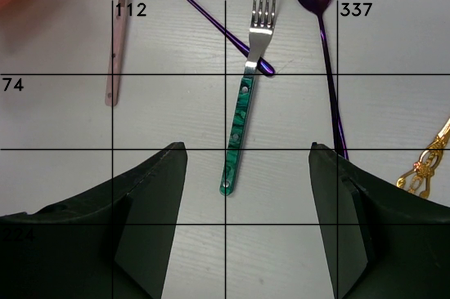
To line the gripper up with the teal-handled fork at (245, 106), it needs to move 0.2 cm to the left.
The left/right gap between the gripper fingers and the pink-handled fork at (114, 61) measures 15.1 cm to the left.
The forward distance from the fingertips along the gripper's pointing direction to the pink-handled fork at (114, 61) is 19.3 cm.
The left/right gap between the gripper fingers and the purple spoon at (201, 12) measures 4.9 cm to the left.
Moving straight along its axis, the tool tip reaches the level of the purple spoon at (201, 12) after 21.8 cm.
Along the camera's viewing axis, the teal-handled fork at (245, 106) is 30.9 cm out.
